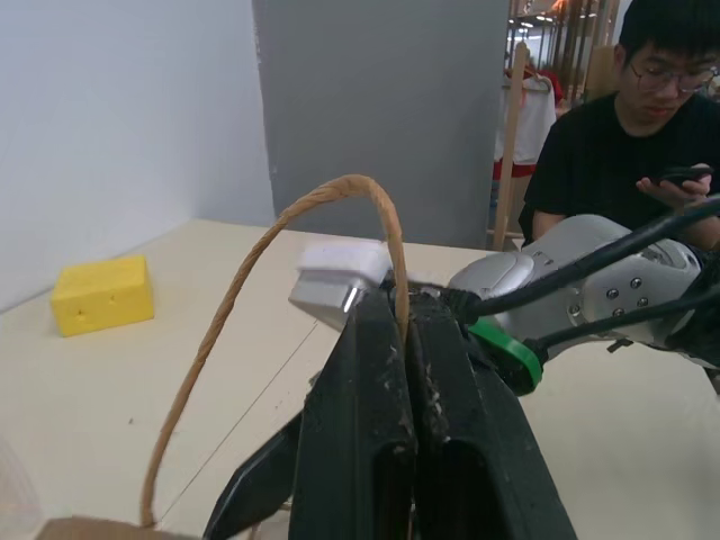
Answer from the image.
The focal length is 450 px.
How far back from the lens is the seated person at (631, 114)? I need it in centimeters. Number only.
86.6
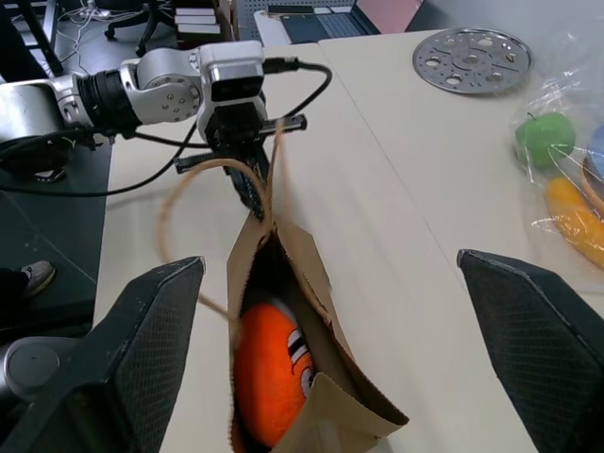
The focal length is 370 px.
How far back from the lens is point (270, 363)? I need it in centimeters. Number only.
26.2
